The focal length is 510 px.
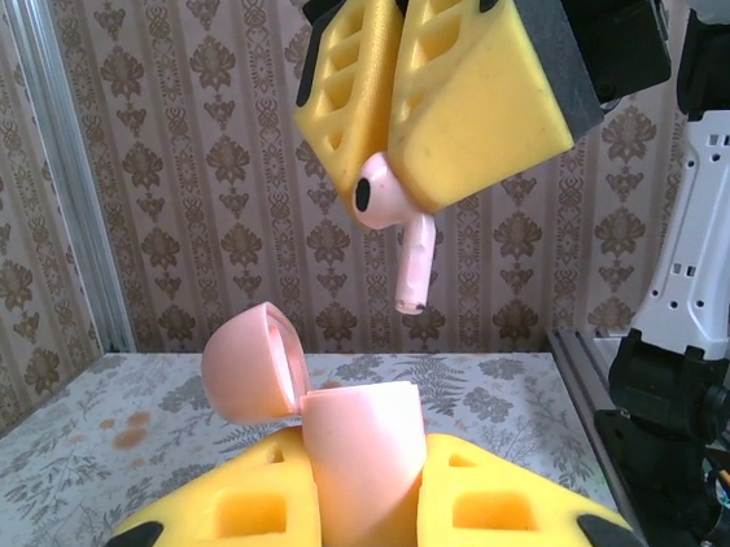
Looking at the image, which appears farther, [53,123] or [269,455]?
[53,123]

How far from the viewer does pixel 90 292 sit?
0.83 meters

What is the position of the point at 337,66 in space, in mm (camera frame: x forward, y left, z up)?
(127, 7, 52)

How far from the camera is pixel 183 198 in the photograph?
2.577ft

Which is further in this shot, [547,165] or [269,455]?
[547,165]

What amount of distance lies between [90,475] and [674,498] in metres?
0.58

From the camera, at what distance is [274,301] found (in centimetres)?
82.5

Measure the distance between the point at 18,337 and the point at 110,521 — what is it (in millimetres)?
357

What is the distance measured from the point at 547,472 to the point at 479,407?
0.408ft

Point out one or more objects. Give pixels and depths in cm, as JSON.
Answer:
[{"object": "earbud", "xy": [387, 205], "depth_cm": 9.9}, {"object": "charging case", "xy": [362, 463], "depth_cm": 7.4}]

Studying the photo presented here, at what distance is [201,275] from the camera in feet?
2.72

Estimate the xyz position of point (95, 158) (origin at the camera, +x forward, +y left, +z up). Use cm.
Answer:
(78.3, 42.3, 18.0)

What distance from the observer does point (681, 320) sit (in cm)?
40.3

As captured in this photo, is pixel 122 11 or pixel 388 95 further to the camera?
pixel 122 11

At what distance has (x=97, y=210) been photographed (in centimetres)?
80.8

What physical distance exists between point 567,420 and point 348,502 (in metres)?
0.57

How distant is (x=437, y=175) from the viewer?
0.320 ft

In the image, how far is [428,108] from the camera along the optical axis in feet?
0.31
